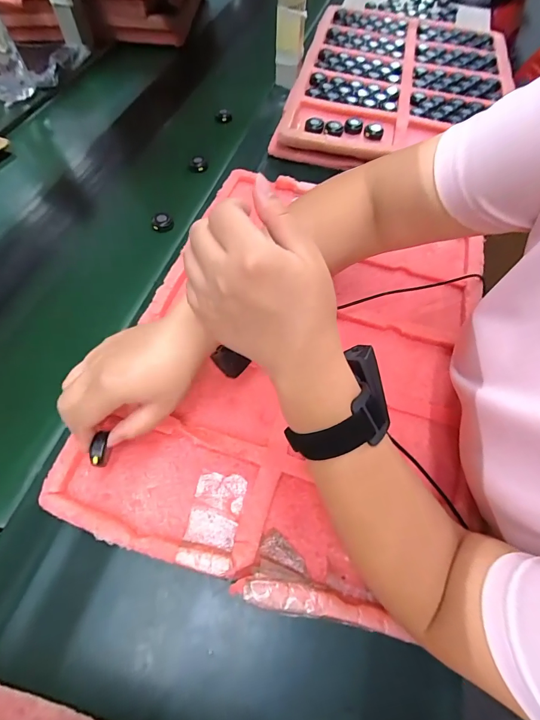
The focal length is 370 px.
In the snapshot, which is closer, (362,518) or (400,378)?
(362,518)

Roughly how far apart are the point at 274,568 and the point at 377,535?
0.092 metres

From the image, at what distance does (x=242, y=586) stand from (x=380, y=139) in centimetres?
64.4

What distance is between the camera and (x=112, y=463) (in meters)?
0.347

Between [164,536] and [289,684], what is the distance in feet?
0.513

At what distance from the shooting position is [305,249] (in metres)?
0.226

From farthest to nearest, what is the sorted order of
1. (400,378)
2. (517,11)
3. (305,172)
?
(517,11)
(305,172)
(400,378)

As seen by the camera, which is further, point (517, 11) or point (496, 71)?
point (517, 11)

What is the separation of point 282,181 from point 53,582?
54.8cm

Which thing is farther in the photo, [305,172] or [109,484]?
[305,172]

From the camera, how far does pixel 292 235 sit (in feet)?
0.733

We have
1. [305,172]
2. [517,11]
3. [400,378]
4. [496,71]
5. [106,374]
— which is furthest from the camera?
[517,11]

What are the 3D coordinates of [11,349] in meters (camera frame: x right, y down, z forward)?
(-0.303, -0.013, 0.436)

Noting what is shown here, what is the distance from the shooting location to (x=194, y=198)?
587mm

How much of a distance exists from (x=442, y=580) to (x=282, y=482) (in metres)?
0.149

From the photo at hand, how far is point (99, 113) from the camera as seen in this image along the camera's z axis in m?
0.766

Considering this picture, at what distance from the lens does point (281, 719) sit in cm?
29.0

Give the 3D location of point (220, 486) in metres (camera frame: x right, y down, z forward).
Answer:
(-0.046, 0.118, 0.346)

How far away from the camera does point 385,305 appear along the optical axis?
1.482ft

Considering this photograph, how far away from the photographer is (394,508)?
282 millimetres

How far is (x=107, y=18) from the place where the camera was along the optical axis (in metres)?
0.769

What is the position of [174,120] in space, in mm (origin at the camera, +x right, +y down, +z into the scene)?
(-177, -443, 677)

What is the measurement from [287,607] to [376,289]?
0.359 m
